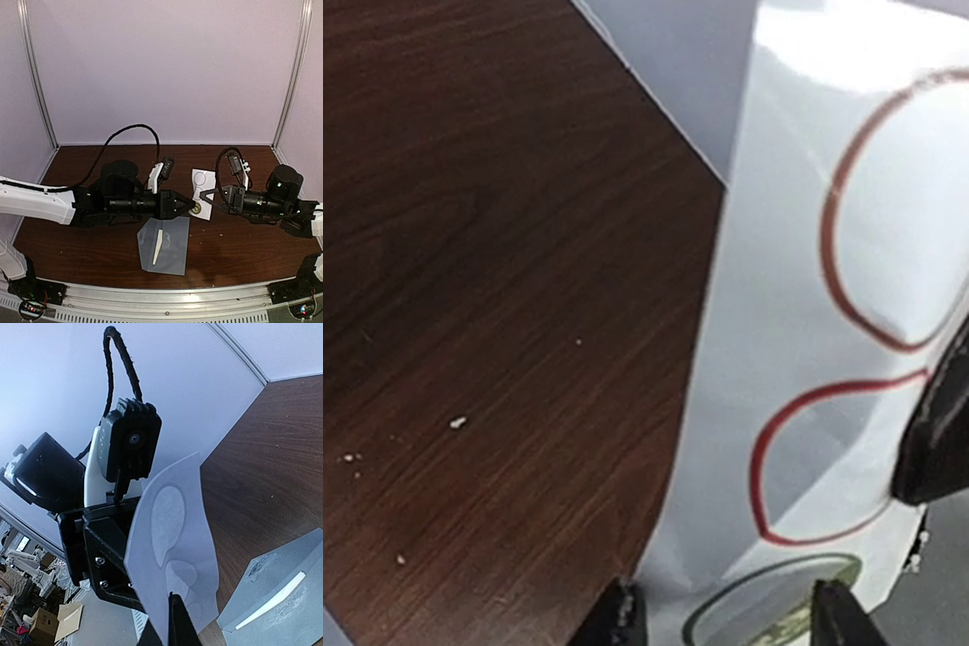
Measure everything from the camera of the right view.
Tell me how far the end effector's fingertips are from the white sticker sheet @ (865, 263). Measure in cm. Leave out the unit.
6.2
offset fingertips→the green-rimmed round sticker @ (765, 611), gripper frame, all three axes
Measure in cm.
0.5 right / 0.0 down / 0.0 back
